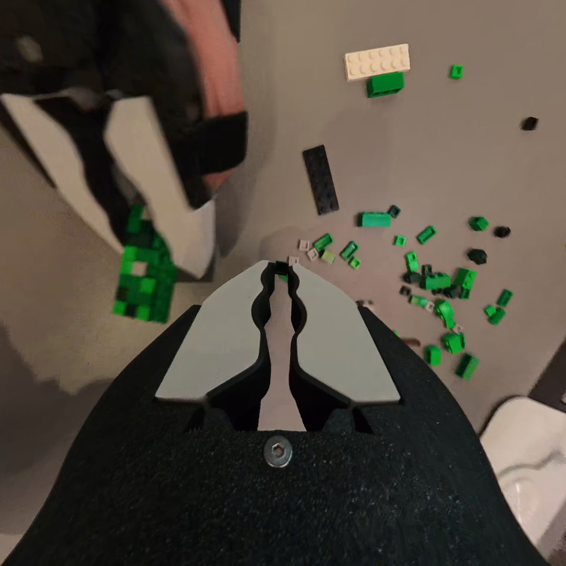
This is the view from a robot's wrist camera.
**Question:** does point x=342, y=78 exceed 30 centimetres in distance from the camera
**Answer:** no

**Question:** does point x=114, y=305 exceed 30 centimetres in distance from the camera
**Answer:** no

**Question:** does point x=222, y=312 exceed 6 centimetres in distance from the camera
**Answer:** yes

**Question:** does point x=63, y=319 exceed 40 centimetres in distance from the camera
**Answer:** no

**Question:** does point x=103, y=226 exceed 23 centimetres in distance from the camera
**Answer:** no

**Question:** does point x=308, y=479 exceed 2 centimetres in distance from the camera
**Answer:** yes

